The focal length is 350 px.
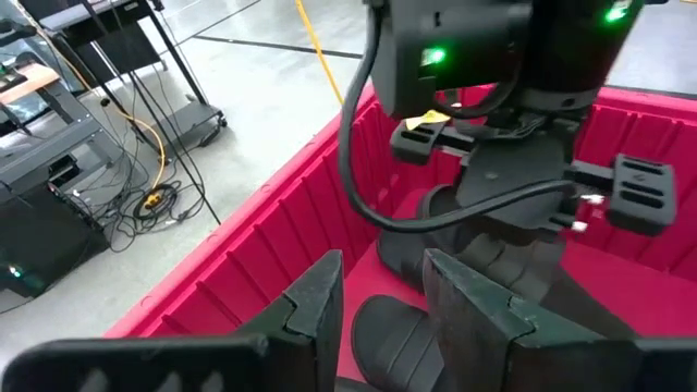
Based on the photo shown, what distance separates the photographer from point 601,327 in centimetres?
33.5

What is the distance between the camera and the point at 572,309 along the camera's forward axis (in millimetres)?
343

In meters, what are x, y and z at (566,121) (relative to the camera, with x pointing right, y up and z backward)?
(0.121, 0.044, -0.196)

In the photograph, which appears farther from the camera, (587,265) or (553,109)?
(587,265)

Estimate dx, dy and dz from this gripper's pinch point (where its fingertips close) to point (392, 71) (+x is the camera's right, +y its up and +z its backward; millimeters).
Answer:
(8, 77, -49)

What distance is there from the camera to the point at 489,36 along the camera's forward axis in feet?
0.49

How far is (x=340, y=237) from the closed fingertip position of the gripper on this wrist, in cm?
31.1

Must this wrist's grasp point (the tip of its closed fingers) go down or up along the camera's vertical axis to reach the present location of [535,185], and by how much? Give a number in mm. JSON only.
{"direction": "up", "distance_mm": 26}

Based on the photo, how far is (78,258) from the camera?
200.9 cm

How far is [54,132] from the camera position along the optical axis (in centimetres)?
208.0

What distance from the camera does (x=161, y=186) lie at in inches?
91.94

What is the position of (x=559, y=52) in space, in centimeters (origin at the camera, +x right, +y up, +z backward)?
(10.1, 7.1, -16.9)

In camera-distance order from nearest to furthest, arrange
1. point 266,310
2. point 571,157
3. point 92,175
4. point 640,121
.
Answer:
point 266,310 < point 571,157 < point 640,121 < point 92,175

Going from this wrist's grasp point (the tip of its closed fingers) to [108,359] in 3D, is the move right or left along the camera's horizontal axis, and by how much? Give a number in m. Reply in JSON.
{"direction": "left", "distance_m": 0.035}

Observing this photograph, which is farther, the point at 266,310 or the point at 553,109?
the point at 553,109

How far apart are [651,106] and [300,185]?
31.4 cm

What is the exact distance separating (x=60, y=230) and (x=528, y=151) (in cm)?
239.2

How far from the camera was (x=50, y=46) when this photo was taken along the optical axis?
6.889 ft

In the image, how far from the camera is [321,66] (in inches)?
120.57

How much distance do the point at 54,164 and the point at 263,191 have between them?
7.960ft

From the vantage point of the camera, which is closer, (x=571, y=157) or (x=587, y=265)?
(x=571, y=157)

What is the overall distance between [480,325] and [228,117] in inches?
119.41

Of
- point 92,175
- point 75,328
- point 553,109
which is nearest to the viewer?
point 553,109

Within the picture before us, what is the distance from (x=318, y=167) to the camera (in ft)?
1.12

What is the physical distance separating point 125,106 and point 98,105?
0.22 m

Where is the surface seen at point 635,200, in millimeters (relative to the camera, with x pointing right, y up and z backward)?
(167, -1, -205)

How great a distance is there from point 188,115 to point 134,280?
1.40 metres
